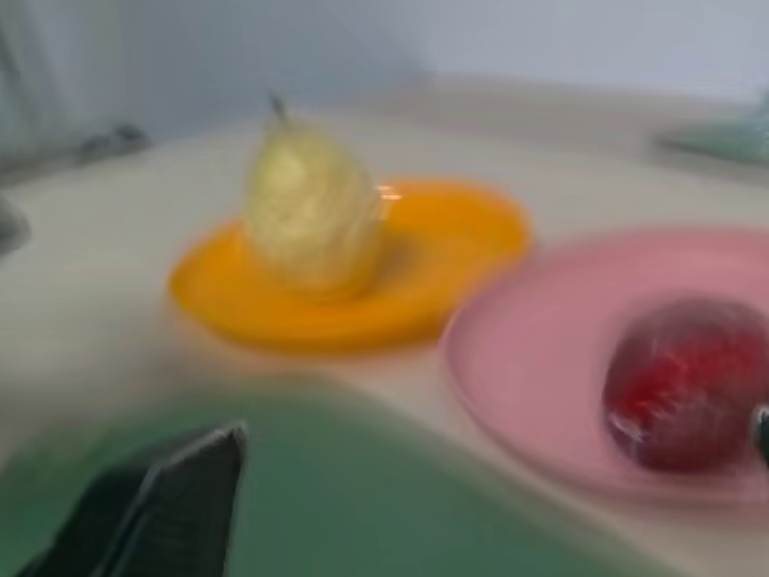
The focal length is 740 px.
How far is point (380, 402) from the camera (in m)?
0.307
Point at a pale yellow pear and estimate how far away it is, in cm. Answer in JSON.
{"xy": [315, 207], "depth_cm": 34.5}
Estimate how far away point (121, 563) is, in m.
0.064
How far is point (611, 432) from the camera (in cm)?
24.7
